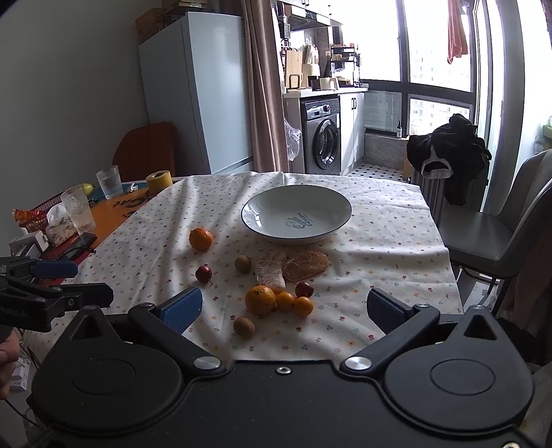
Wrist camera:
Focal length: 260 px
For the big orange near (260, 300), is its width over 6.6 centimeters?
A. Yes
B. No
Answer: B
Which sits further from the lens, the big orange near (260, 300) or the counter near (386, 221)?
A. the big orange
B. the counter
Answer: B
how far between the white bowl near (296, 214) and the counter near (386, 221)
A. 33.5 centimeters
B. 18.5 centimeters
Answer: B
